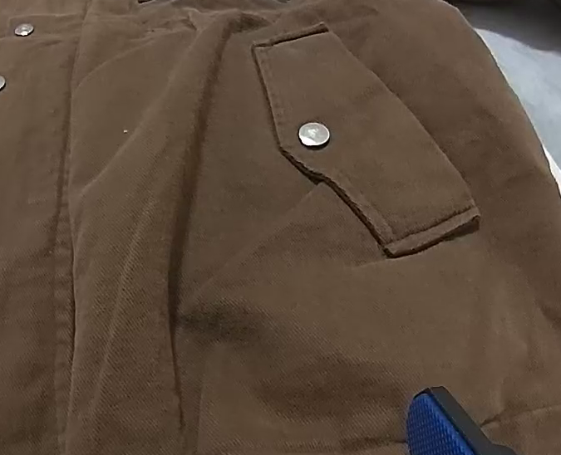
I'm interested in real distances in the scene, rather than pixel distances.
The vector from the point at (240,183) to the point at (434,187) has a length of 8.7 centimeters.
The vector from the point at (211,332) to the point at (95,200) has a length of 7.4 centimeters.
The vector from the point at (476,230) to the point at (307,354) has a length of 9.8 centimeters.
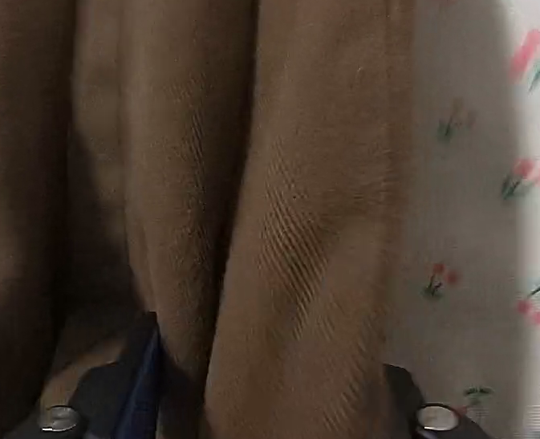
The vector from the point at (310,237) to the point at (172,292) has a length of 3.2 centimeters.
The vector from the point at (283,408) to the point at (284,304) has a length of 1.9 centimeters.
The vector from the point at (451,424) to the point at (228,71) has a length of 7.6 centimeters.
